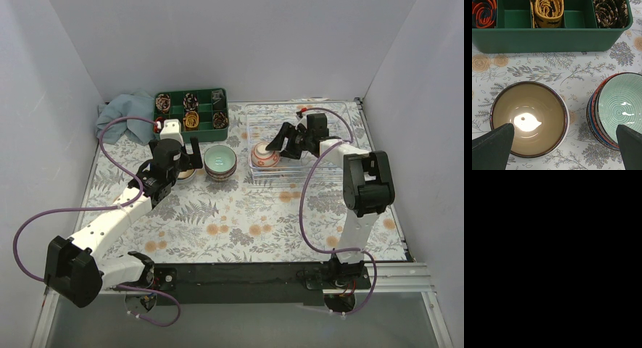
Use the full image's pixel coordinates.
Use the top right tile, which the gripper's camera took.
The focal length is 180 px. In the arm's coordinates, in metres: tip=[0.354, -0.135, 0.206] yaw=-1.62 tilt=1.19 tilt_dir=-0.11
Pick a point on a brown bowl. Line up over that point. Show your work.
Brown bowl: pixel (528, 118)
Going straight down, the gripper lands at: (552, 143)
Error right in the image ≈ -0.040 m
Error up in the image ≈ 0.046 m
Image right, in the arm's axes = (cos(yaw), sin(yaw)) = (cos(-1.62), sin(-1.62)) = (-0.049, -0.999)
Image up, in the arm's axes = (-sin(yaw), cos(yaw)) = (0.999, -0.049)
Move = error right · image right + error up · image up = -0.040 · (-0.049, -0.999) + 0.046 · (0.999, -0.049) = (0.048, 0.038) m
Target = tip + move = (0.354, -0.135) + (0.048, 0.038) = (0.402, -0.097) m
Length of the move = √(0.048² + 0.038²) = 0.061 m
Already lined up (within 0.02 m)? 0.061 ≥ 0.02, so no
